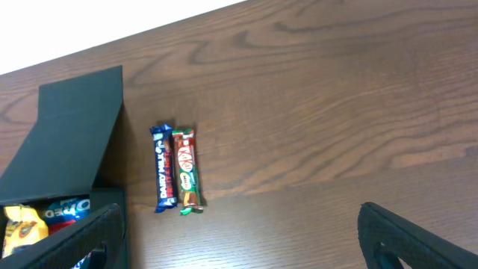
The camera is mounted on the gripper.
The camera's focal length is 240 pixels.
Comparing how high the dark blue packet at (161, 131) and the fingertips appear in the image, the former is higher.
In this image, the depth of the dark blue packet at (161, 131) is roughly 420 millimeters.
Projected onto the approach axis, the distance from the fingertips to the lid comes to 266 millimeters.
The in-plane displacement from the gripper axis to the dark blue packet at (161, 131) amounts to 132 millimeters to the left and 101 millimeters down.
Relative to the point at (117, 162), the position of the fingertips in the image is lower.
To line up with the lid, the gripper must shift left.
